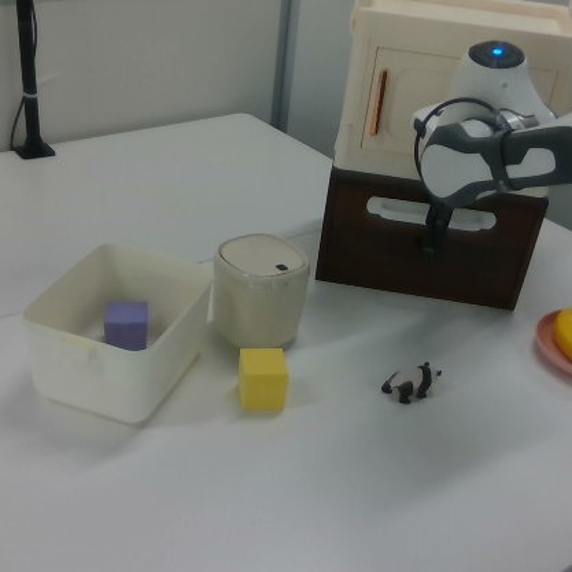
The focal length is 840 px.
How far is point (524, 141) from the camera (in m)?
0.890
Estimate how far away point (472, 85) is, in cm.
103.8
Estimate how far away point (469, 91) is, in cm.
104.5
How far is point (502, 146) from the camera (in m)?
0.917
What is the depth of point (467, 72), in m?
1.037
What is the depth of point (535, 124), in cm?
101.0
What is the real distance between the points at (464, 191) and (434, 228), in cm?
22.0
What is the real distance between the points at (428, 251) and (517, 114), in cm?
31.1
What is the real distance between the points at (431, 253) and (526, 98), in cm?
32.1
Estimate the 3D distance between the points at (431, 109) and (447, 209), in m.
0.144
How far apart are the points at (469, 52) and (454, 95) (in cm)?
5.5
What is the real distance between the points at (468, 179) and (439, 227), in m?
0.236
